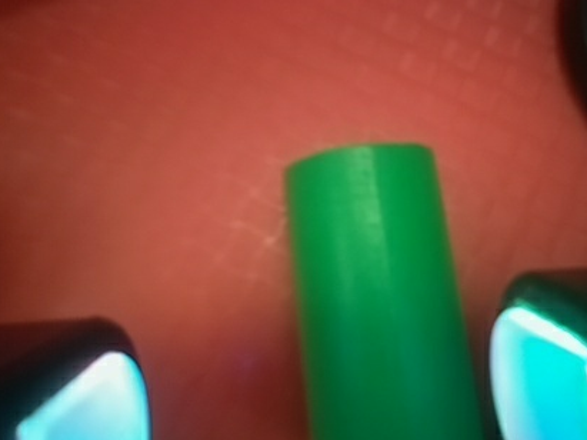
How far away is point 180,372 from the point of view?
10.7 cm

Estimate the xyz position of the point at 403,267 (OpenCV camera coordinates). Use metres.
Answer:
(0.019, 0.008, 0.080)

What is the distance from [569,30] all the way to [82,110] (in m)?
0.126

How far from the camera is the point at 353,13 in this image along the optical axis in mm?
115

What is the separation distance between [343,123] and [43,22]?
8.2cm

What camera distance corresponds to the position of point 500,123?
0.363 ft

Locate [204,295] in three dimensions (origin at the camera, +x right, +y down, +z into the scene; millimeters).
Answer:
(-20, 17, 109)

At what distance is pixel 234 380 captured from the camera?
10.6cm

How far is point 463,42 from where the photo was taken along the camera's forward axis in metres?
0.113

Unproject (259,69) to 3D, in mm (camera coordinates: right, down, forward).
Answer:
(-9, -37, 114)

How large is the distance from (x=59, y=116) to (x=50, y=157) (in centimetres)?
1.0

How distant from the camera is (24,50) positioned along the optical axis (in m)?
0.117

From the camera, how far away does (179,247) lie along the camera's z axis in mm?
110

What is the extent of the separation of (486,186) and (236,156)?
0.060 meters

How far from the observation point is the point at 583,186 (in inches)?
4.24

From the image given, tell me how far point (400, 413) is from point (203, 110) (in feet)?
0.258

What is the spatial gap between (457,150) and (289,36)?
5.0 cm

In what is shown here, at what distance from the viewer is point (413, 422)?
0.252ft
